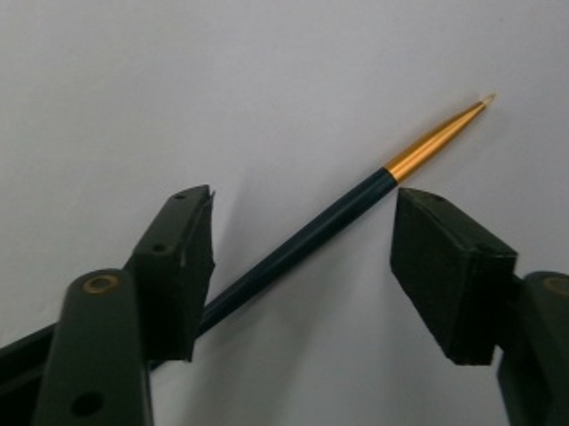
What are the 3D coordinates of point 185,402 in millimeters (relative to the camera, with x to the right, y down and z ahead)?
(-33, 63, 126)

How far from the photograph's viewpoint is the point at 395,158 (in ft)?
0.422

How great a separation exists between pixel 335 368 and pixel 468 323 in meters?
0.062

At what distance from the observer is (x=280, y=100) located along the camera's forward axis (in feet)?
0.426

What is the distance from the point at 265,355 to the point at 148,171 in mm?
73

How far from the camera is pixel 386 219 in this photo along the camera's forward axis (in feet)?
0.420

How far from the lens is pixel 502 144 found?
130 millimetres

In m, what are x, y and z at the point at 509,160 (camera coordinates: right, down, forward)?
(0.074, -0.017, 0.130)

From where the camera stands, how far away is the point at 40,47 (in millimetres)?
131

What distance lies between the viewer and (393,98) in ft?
0.425

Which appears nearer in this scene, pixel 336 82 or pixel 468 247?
pixel 468 247

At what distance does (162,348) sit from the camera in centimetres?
7.3

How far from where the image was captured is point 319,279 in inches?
5.01

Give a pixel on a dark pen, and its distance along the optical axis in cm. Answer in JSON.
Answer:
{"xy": [306, 244], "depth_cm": 12.4}

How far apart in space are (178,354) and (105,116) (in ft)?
0.304

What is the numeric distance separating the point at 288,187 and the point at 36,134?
9.0 centimetres

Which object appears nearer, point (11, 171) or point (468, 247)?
point (468, 247)
